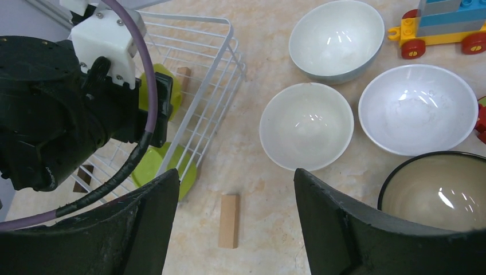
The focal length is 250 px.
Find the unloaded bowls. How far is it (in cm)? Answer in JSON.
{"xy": [306, 126], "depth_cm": 37.1}
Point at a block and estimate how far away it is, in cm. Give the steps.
Location: (229, 220)
Edges: (227, 247), (231, 194)
Span in the image = √((231 − 227)² + (247 − 194)²) = 53 px
True span ≈ 7.5 cm
Distance = focal length × true span / span in the image = 250 × 7.5 / 53 = 35.4 cm
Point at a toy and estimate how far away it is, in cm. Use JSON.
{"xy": [447, 26], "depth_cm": 29.2}
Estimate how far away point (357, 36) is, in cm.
34.4
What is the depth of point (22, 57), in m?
0.161
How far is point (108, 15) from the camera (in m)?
0.227
